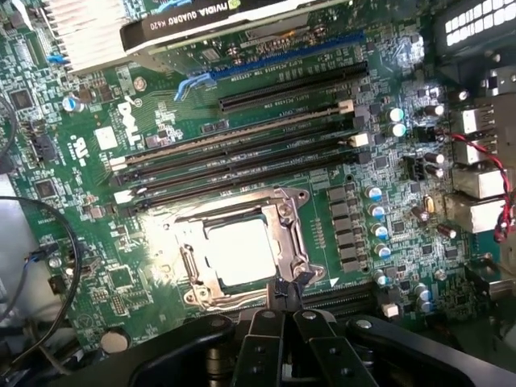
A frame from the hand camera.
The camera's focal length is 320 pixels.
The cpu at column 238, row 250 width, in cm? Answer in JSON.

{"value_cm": 4.3}

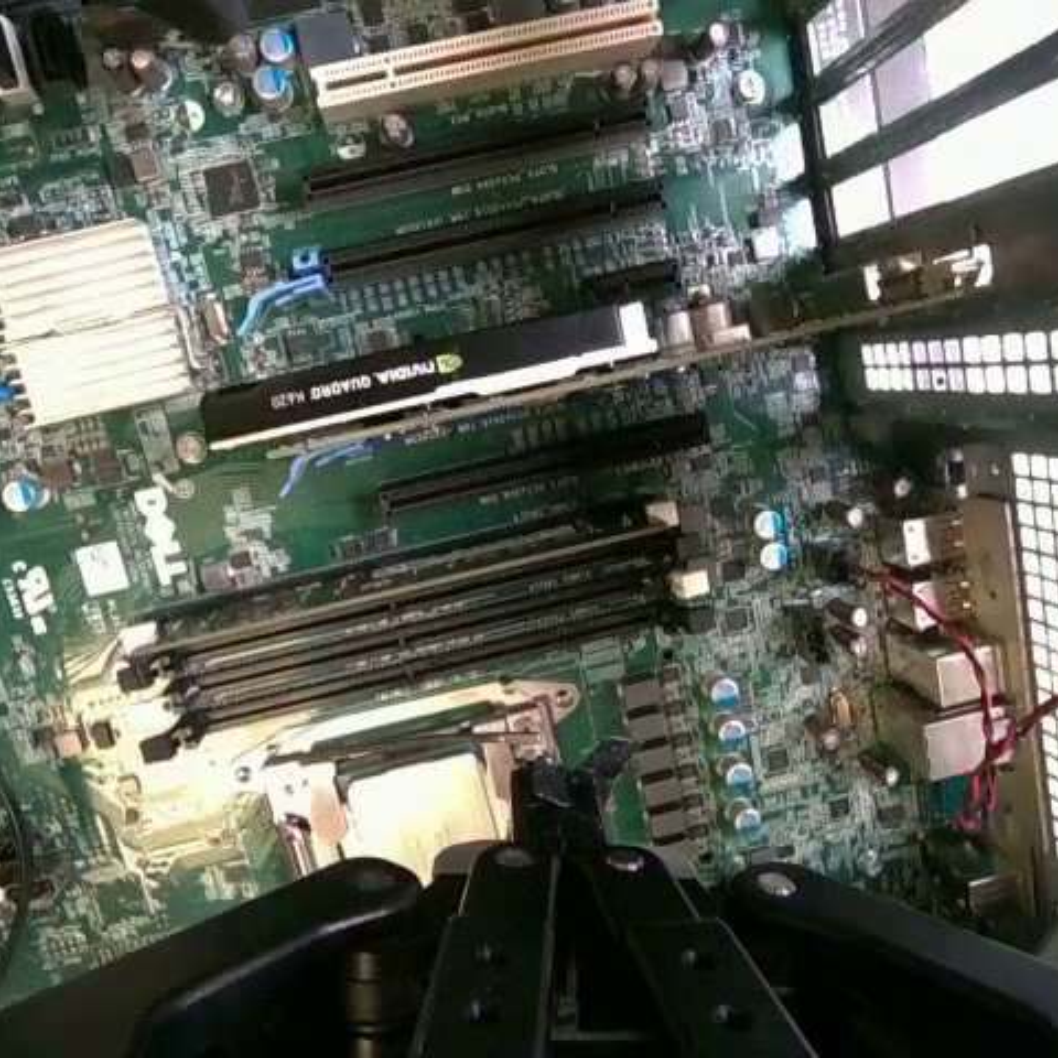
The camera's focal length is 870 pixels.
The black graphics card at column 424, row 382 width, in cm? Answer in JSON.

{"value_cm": 1.1}

